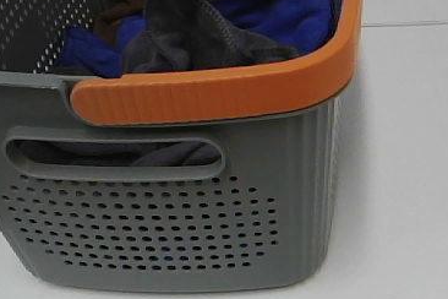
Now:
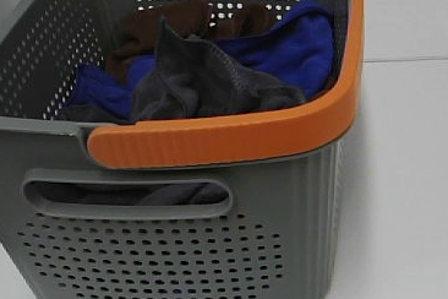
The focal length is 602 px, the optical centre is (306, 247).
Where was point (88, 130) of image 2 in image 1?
[72, 83]
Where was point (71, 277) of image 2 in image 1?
[59, 243]
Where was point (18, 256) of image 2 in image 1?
[3, 222]
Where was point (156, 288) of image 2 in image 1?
[146, 255]
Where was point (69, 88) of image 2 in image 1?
[56, 51]
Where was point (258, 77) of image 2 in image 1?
[253, 38]
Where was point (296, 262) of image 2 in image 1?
[292, 228]
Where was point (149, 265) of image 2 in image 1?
[139, 230]
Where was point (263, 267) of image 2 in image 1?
[258, 233]
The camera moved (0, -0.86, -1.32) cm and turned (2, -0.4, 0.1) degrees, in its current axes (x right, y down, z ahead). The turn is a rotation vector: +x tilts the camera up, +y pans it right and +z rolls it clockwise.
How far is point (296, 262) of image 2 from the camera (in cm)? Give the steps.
Same point in image 1: (292, 228)
Lens distortion: small
Without the rotation = (292, 228) rotated by (-2, 0.4, -0.1) degrees = (296, 249)
Parallax in y = 249 − 262 = -13 px
Pixels from centre = 249 − 247 = 2 px
Depth = (focal length × move down − pixels from centre × move ahead) ÷ parallax = (602 × (-0.86) − 2 × (-1.32)) ÷ (-13) = (-517.72 − (-2.64)) ÷ (-13) = -515.08 ÷ (-13) = 39.6 cm
